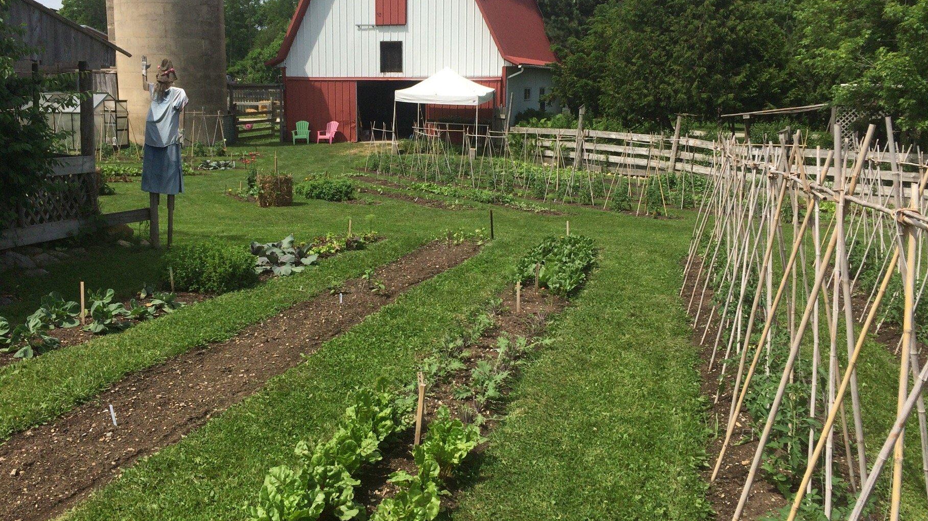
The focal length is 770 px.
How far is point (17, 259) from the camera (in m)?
9.305
